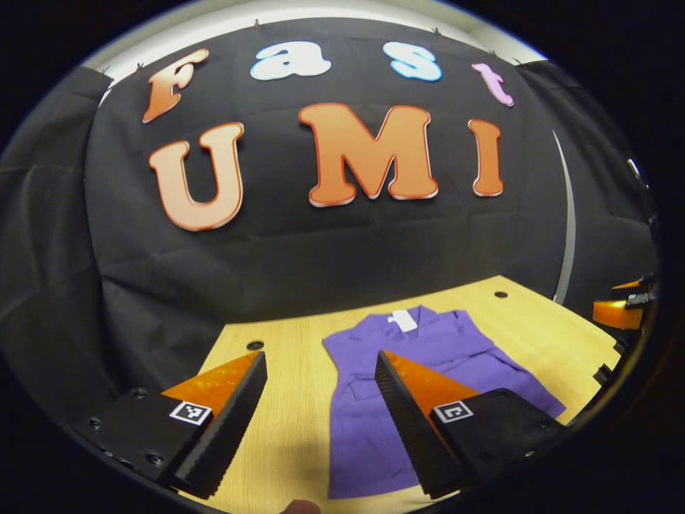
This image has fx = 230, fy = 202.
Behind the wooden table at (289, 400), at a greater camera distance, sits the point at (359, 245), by 297 mm.
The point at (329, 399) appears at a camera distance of 386 mm.
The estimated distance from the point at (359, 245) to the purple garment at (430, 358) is 407 mm.
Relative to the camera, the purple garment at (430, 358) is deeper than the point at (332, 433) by 181 mm.
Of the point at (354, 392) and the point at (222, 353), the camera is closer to the point at (354, 392).
